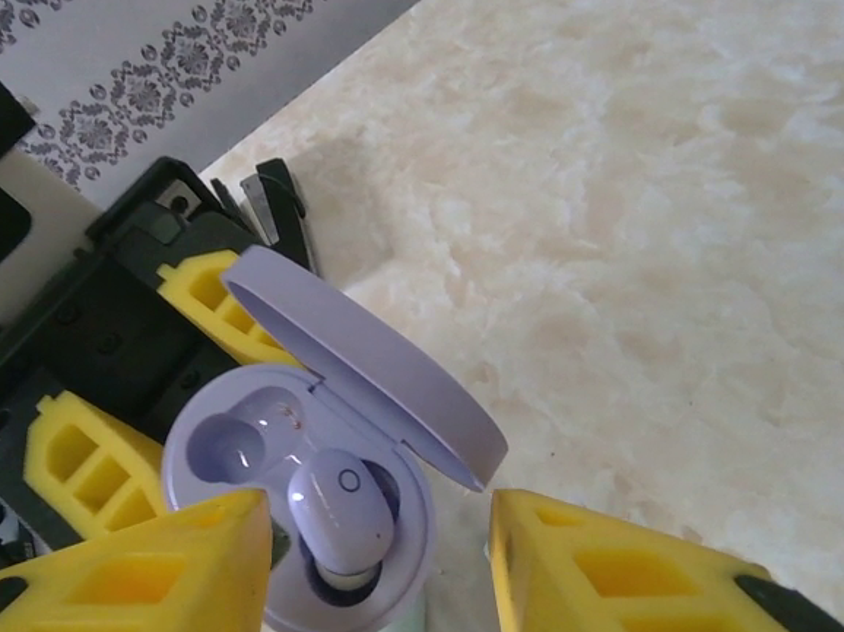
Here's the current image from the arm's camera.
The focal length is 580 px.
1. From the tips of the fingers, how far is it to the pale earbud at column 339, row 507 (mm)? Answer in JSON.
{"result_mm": 9}
